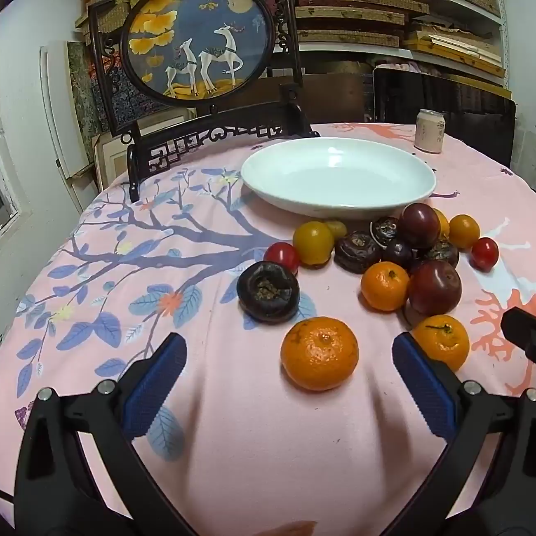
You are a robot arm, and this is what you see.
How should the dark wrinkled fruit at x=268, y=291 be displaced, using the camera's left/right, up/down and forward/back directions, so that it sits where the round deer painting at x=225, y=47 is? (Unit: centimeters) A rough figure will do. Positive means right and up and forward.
-11, 43, 17
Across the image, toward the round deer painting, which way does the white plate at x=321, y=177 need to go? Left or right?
left
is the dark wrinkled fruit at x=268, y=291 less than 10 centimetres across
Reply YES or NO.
YES
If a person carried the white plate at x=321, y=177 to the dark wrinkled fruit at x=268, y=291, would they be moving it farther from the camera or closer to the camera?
closer
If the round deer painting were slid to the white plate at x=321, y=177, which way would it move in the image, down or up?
down
